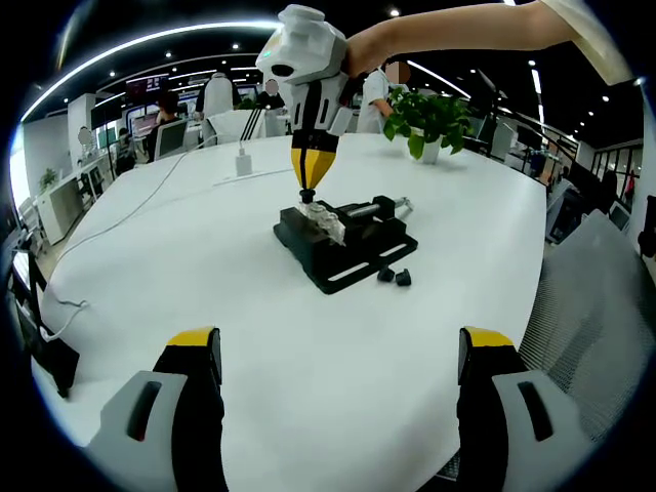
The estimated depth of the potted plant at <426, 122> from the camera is 24.7 inches.
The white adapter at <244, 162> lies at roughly 18.0 inches from the camera.
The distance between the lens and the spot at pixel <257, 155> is 26.3 inches.
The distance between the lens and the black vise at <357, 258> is 9.6 inches.
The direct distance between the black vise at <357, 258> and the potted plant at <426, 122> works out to 25.3 inches.
